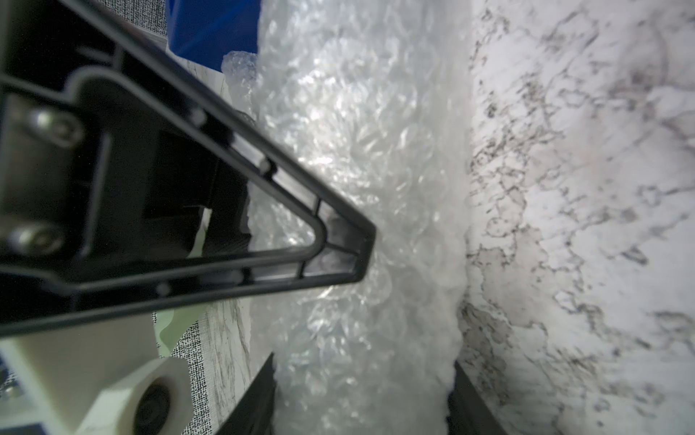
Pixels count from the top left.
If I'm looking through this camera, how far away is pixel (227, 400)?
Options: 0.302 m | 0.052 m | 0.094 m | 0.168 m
0.302 m
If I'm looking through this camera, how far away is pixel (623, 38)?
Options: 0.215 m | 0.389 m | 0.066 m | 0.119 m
0.066 m
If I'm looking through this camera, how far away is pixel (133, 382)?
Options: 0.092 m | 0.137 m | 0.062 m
0.092 m
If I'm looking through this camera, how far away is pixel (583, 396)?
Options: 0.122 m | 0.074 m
0.074 m
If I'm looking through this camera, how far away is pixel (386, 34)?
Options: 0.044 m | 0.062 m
0.062 m
